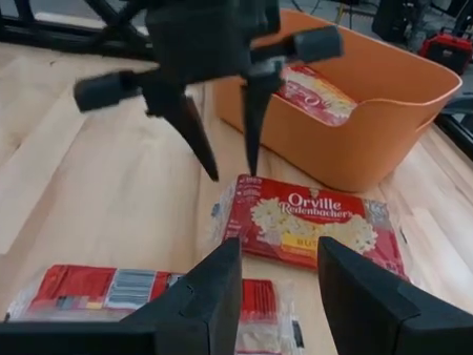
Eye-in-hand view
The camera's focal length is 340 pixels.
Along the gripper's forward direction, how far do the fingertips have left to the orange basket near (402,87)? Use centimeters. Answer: 35.1 cm from the fingertips.
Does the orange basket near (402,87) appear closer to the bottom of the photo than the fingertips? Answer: No.
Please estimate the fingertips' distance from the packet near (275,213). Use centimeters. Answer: It measures 20.2 cm.
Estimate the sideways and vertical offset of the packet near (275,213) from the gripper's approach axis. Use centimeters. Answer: Go 1.1 cm to the right and 7.3 cm down.
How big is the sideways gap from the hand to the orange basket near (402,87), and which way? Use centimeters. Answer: It comes to 17.9 cm to the right.
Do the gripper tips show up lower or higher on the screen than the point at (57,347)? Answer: In the photo, the gripper tips appear higher than the point at (57,347).
